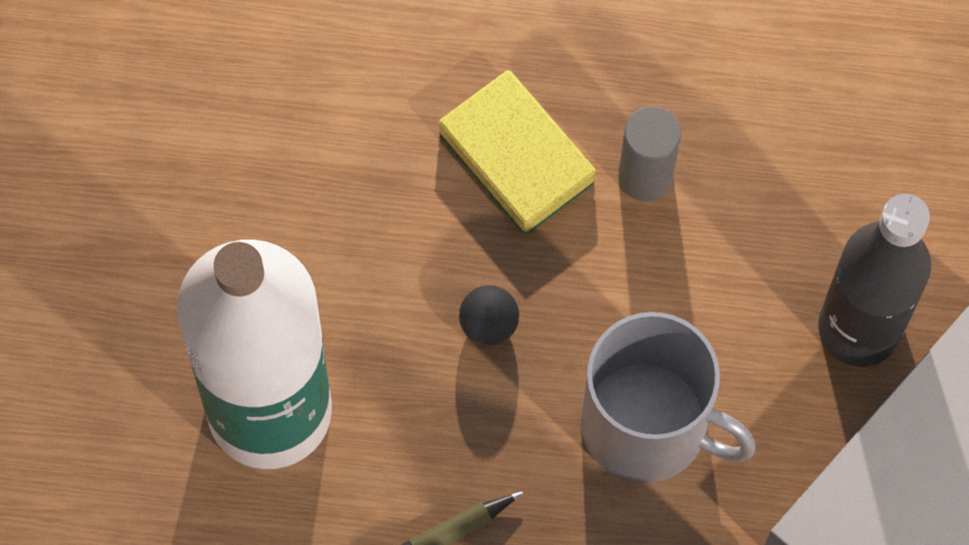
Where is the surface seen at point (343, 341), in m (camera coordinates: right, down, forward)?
(-0.100, 0.049, 2.104)

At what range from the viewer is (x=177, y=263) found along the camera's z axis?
2.122m

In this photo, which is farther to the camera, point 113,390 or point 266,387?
point 113,390

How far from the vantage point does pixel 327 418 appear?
6.777ft

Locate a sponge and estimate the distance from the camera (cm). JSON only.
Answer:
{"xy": [517, 152], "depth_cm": 212.4}

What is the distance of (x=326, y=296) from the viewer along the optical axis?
6.940 feet

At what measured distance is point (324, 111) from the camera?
2.161 meters

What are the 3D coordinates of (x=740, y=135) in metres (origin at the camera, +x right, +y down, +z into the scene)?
(0.187, -0.099, 2.158)

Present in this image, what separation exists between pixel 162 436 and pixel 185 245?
0.143m

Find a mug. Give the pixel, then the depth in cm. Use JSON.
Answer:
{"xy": [655, 397], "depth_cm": 208.9}

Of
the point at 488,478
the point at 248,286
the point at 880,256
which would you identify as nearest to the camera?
the point at 248,286

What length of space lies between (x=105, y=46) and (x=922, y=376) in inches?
25.24

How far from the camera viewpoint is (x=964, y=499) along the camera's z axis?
2014 mm

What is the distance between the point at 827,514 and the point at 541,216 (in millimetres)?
300

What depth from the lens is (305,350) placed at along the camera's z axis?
1875 mm

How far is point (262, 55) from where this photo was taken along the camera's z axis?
85.63 inches

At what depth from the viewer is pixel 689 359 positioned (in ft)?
6.706

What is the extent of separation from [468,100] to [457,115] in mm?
14

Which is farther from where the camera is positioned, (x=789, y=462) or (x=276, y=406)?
(x=789, y=462)
